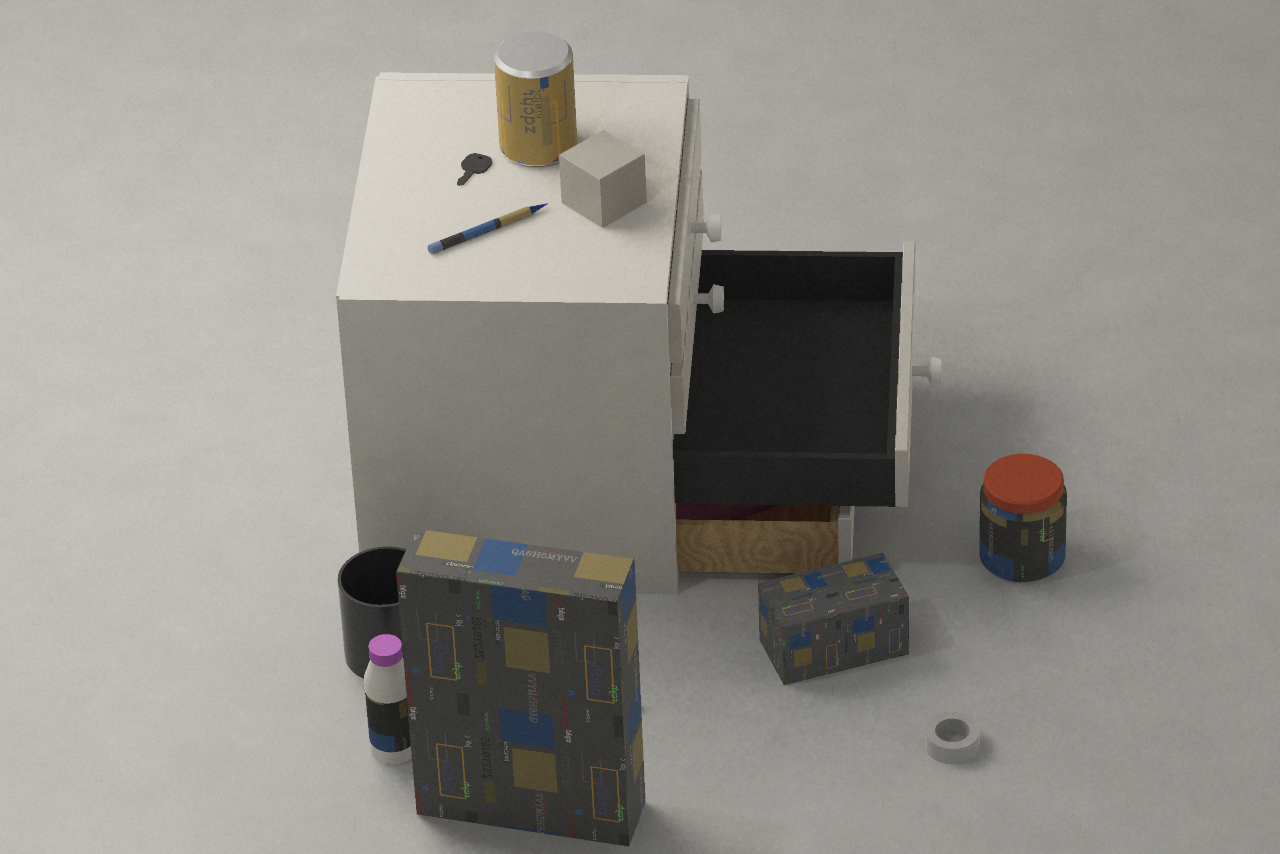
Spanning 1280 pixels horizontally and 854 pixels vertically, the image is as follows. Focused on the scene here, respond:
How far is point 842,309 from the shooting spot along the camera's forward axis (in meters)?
5.006

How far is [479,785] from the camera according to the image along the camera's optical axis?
4.562m

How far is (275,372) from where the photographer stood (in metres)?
5.120

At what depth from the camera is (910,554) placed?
191.56 inches

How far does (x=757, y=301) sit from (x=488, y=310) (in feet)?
1.533

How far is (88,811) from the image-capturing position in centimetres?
462.4

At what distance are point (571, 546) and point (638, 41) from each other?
927 mm

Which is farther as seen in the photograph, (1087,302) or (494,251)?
(1087,302)

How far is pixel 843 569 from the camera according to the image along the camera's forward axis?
4.740 m

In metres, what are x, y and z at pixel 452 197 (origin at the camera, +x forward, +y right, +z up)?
(4.751, -0.176, 0.215)

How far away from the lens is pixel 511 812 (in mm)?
4573

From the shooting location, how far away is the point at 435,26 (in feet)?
18.344

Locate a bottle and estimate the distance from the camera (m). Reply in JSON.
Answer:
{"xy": [387, 701], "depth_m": 4.611}

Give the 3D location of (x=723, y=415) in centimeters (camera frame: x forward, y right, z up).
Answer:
(488.3, 8.1, 1.1)

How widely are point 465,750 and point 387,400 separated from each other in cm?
36.4

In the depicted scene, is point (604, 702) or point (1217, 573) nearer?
point (604, 702)

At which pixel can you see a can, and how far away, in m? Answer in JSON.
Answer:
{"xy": [535, 98], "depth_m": 4.729}

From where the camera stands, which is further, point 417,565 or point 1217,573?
point 1217,573

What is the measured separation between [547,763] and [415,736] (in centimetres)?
12.3
